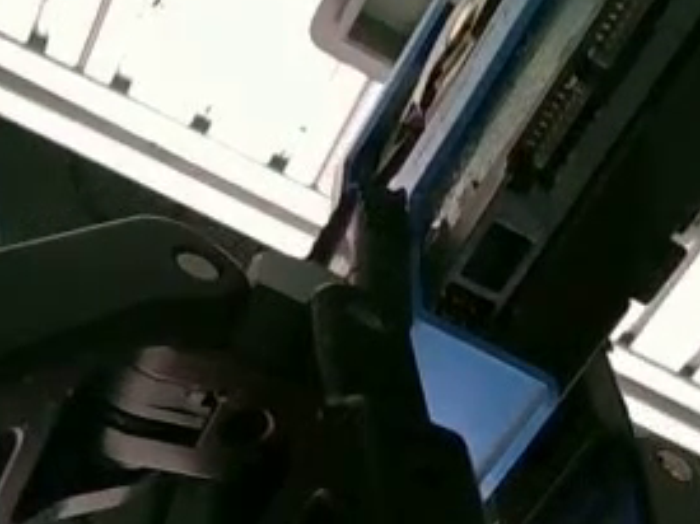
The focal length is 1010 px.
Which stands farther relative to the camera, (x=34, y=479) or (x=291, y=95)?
(x=291, y=95)

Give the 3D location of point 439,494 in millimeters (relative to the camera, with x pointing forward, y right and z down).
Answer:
(86, 8, 20)

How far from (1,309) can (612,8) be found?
0.068 m

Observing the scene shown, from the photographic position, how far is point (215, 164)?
490 millimetres

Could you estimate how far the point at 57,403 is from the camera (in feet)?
0.318

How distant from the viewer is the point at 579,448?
0.129 meters

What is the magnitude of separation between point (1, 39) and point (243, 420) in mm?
404

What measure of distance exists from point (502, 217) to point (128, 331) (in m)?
0.044

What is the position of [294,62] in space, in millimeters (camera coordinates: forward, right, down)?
(470, -25, -89)

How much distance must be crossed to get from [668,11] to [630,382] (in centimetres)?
44.9

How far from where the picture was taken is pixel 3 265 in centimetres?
9.5

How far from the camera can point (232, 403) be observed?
0.353ft

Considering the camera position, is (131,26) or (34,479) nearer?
(34,479)

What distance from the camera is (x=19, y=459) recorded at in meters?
0.094

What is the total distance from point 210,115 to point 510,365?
38.5 cm

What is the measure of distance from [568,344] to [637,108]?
2.9cm

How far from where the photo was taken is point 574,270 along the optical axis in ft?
0.375

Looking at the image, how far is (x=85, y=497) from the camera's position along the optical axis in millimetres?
103

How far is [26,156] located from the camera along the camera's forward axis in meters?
1.382

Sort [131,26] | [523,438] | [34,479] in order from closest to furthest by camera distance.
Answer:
[34,479] < [523,438] < [131,26]

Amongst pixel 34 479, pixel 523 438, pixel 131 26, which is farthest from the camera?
pixel 131 26

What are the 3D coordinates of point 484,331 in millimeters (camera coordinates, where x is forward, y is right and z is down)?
(118, 16, 8)
